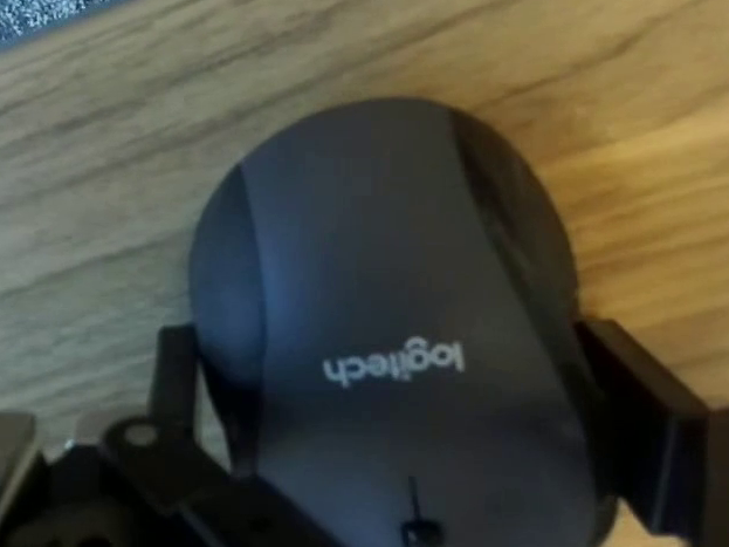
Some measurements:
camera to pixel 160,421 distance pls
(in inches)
4.7 inches
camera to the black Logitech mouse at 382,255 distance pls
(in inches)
5.3 inches
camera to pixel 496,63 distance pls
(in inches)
5.9 inches
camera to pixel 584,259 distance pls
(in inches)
6.6 inches
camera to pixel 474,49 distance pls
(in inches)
5.9 inches
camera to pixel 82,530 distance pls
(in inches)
4.3 inches
